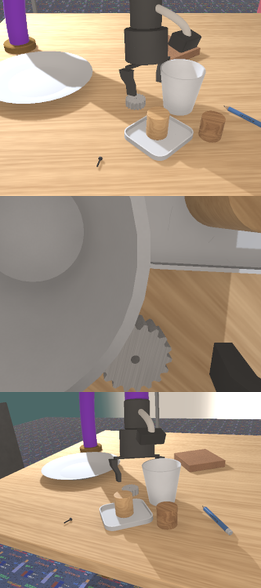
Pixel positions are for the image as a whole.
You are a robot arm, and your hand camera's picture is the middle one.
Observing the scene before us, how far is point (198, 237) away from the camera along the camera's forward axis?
0.498 feet

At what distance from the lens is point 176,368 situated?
0.18 m

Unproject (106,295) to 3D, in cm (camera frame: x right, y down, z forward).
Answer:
(-0.7, 0.0, 8.0)

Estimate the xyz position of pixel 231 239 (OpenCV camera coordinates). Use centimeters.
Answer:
(5.8, -3.2, 15.5)

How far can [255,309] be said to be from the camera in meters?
0.17

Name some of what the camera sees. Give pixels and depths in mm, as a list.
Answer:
- tray [179,227]: 148 mm
- cup [23,270]: 141 mm
- gear [146,360]: 155 mm

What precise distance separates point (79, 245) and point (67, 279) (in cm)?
2.2

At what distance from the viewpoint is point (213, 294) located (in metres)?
0.17

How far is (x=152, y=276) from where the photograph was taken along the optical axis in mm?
158

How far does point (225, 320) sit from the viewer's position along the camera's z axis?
17.4 centimetres

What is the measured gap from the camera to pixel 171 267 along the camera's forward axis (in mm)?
147

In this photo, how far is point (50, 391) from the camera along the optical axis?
6.9cm
